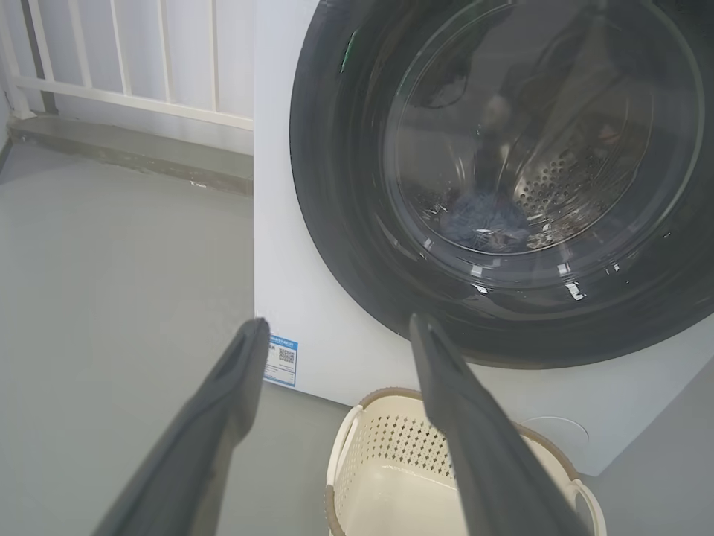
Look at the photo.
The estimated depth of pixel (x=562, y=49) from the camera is 33.1 cm.
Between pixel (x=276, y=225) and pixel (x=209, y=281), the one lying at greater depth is pixel (x=209, y=281).
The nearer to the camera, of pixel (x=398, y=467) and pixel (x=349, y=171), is pixel (x=349, y=171).
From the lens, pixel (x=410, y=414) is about 52.2 cm away.
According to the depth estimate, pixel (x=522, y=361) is 43.9 cm from the camera.
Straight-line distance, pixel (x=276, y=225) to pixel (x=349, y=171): 13.0 cm.
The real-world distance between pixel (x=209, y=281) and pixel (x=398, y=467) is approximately 62.7 cm.
